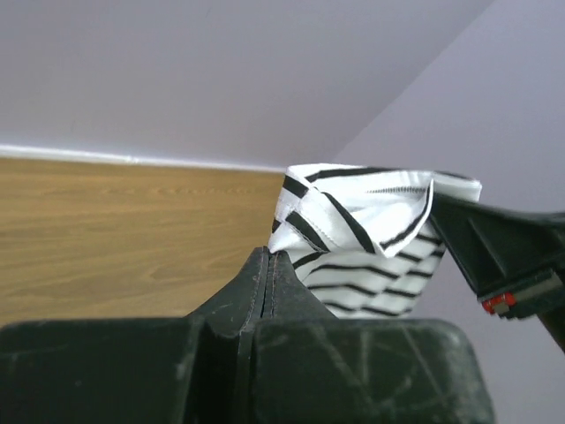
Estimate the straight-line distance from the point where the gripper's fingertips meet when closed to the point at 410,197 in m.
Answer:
0.14

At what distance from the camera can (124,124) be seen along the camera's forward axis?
62.1cm

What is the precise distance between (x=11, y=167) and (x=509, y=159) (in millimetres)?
907

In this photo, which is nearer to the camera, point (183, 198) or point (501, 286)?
point (501, 286)

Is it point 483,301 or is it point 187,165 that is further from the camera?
point 187,165

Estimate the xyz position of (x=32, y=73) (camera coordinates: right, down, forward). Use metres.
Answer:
(-0.354, -0.200, 0.478)

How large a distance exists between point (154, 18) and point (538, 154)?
2.335 feet

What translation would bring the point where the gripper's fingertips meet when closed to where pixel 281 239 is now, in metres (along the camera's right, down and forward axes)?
(0.004, -0.006, 0.003)

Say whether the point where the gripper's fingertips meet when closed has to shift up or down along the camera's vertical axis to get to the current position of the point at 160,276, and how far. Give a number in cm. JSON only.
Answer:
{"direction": "down", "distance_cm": 8.6}

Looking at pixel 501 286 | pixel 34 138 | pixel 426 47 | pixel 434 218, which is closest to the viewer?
pixel 501 286

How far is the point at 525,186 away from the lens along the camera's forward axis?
67.9 centimetres

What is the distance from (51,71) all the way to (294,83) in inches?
16.19

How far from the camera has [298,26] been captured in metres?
0.57

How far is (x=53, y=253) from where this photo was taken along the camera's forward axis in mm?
512

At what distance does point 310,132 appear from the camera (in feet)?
2.84

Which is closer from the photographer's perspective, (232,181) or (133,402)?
(133,402)

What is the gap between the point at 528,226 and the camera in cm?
23.6

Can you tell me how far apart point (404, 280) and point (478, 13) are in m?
0.73

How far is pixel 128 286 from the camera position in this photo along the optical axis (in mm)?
549

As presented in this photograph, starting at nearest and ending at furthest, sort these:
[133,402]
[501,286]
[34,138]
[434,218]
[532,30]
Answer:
[133,402] → [501,286] → [434,218] → [34,138] → [532,30]

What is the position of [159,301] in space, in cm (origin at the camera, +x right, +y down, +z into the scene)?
(-20.7, 13.9, 56.6)

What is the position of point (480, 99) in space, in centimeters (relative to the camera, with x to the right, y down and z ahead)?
(41.7, -25.0, 72.8)

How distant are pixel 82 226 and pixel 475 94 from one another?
2.653ft

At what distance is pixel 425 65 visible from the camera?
802 millimetres

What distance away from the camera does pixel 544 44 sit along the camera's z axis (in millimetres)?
638

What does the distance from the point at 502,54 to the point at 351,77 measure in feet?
0.99

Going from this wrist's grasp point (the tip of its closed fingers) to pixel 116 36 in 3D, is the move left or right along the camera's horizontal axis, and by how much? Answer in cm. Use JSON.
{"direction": "left", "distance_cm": 22.9}
